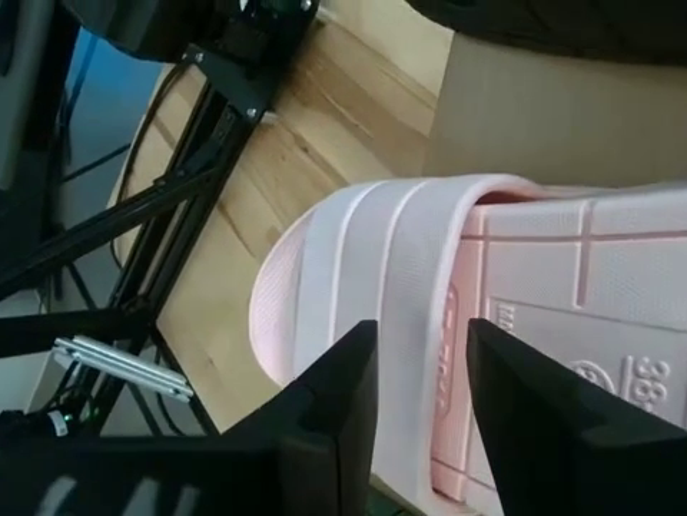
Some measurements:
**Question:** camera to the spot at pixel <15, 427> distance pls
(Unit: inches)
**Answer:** 24.8 in

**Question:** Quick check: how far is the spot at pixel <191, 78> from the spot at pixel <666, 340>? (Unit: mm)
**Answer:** 556 mm

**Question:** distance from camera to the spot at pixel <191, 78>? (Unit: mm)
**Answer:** 543 mm

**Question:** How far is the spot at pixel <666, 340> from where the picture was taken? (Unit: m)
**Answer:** 0.095 m

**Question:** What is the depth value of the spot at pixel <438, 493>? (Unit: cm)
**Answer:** 13.5 cm

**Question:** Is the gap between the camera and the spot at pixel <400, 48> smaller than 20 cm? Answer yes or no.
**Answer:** no

